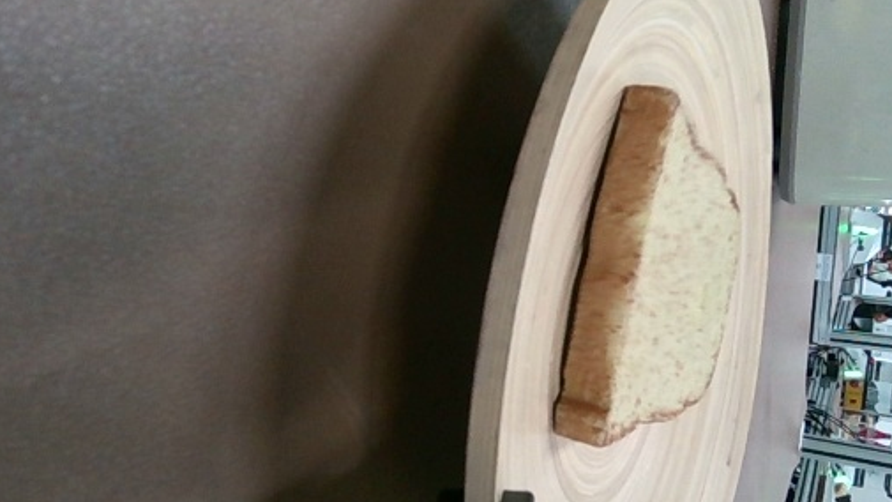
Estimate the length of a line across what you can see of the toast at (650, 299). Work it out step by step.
Real span ~ 11.0 cm
Edge pixels: (622, 437), (687, 119)
Apparent span = sqrt((687 - 622)**2 + (437 - 119)**2) = 325 px
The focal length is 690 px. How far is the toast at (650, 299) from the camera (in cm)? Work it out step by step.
Distance = focal length * real span / apparent span = 690 * 11.0 / 325 = 23.4 cm
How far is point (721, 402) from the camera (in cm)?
38.1
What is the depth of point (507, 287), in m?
0.14
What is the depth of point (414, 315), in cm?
17.8
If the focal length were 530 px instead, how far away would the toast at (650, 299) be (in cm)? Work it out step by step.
Distance = focal length * real span / apparent span = 530 * 11.0 / 325 = 17.9 cm
